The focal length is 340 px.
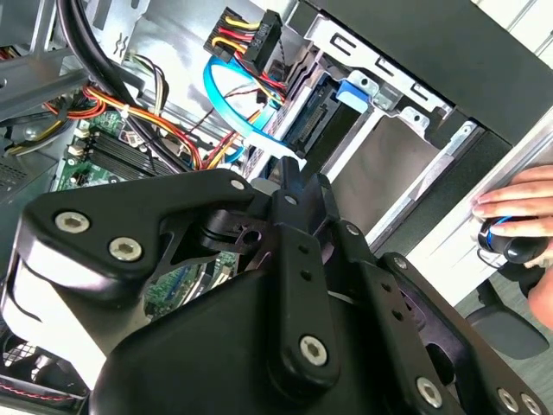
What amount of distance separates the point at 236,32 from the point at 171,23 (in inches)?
7.02

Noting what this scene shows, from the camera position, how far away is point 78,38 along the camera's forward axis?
0.631 ft

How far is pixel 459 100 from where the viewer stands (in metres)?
0.163

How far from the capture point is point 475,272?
0.445 metres

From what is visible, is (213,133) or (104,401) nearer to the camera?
(104,401)

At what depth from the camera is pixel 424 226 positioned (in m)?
0.198

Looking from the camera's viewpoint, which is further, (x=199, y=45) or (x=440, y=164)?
(x=199, y=45)

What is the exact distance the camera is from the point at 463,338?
95 mm

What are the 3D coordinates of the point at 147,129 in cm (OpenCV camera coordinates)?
(-10.0, -5.9, 26.5)

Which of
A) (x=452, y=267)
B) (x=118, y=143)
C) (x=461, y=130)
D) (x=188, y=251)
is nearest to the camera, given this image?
(x=188, y=251)

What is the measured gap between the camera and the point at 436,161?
18.6 cm

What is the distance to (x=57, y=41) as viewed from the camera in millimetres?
223

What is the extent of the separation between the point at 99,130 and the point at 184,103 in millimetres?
85

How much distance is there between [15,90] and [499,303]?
31.03 inches

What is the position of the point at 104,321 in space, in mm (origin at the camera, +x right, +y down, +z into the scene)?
(-34, 23, 67)

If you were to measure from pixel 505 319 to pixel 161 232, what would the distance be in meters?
0.748

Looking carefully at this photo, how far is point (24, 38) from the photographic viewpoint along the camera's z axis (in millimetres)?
273

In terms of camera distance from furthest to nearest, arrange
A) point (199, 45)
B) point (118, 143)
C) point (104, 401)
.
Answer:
1. point (118, 143)
2. point (199, 45)
3. point (104, 401)

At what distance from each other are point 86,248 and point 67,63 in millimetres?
261

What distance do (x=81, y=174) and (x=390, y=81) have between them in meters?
0.314

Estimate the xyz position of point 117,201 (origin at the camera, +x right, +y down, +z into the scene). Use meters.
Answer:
(-0.037, -0.001, 0.080)

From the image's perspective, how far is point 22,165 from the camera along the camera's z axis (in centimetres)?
32.3

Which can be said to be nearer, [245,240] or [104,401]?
[104,401]
